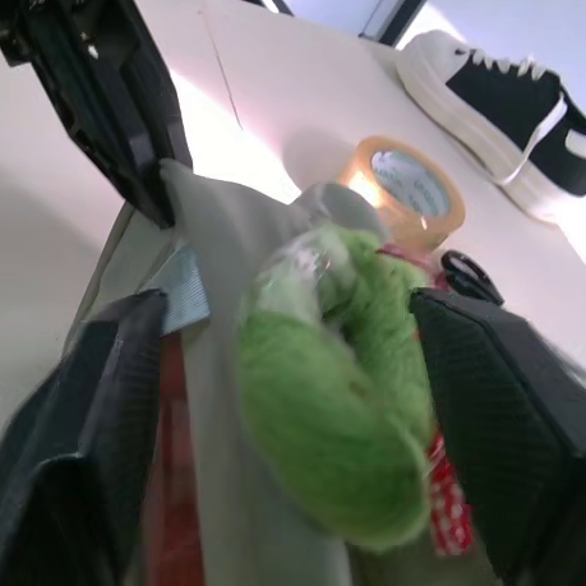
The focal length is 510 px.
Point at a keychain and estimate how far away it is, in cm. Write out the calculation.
Position in the image: (470, 277)
Endpoints: (441, 260), (503, 302)
Size in pixels = sqrt((503 - 441)^2 + (302 - 260)^2) = 75 px
Real size: about 6.3 cm
Distance from the camera = focal length * real size / size in pixels = 510 * 6.3 / 75 = 42.8 cm
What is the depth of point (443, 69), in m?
0.579
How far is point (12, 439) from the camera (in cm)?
6.2
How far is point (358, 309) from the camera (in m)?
0.112
